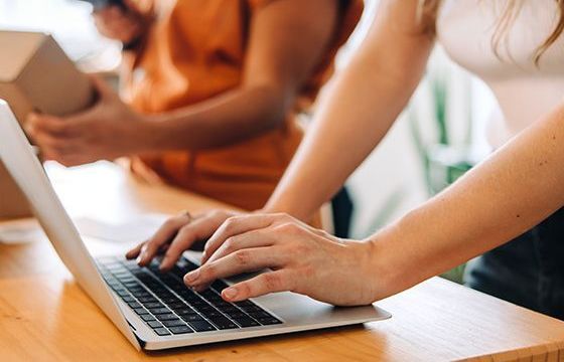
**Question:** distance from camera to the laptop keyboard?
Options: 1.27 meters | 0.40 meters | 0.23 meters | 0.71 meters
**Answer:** 1.27 meters

